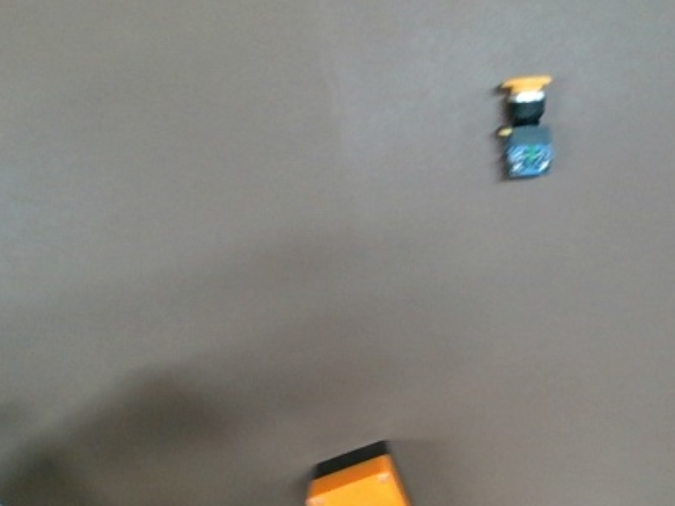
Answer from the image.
**Point [483, 462] from the orange-yellow-capped button at [527, 126], distance, in centimeters? No need to be exact.**
31

**what depth is point [7, 337] at
Use centimeters. No need to be exact.**
58

**How far is point [7, 337] to point [294, 498], in centimeters? No need to be exact.**
29

**Order point [59, 495] and the orange-yellow-capped button at [527, 126] by distance to the camera: which is closest?**
orange-yellow-capped button at [527, 126]

**Is point [529, 159] further away from the camera than point [294, 498]?**
No

**Distance of point [582, 90] from the lens, in centimeters? No need to be exact.**
52

**Estimate how far point [59, 495] lies from point [158, 23] in the physical scene. Use centimeters. No need to be exact.**
43

**how far away is point [483, 462] from the camera in this shot
Use centimeters. No need to be exact.**
57

